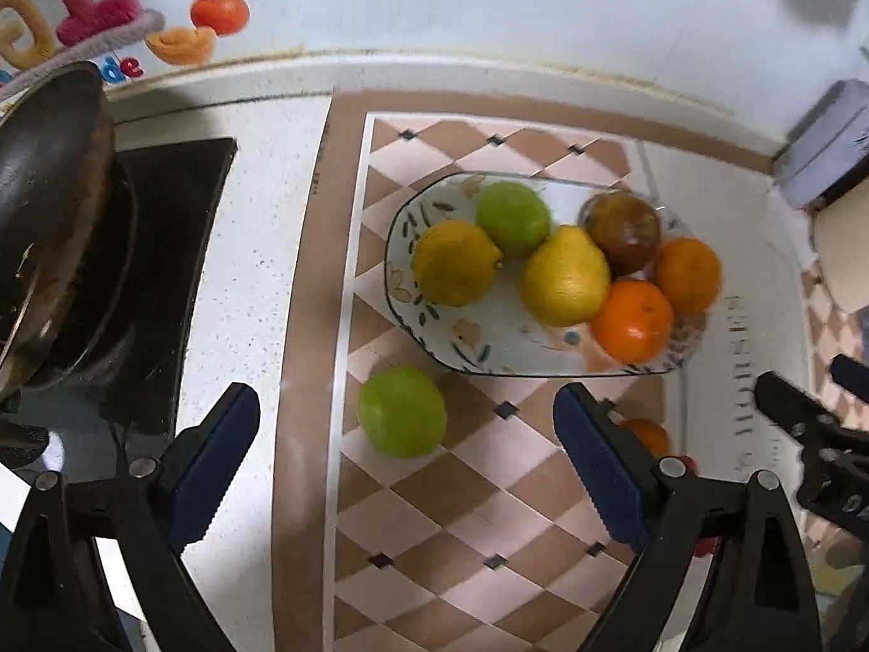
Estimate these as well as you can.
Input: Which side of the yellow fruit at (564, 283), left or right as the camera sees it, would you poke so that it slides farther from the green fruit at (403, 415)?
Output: left
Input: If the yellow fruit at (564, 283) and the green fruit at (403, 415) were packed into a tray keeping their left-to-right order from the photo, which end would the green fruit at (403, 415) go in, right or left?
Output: left
